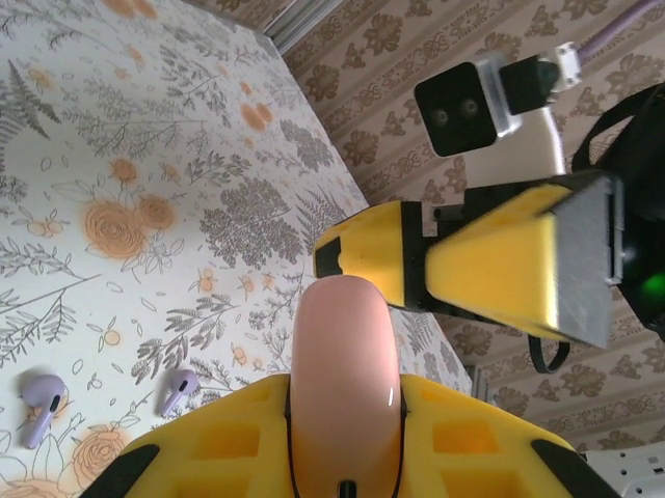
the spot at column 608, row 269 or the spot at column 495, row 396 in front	The spot at column 608, row 269.
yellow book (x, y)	No yellow book visible.
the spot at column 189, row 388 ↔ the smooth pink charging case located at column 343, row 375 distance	8.6 inches.
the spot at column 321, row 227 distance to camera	20.8 inches.
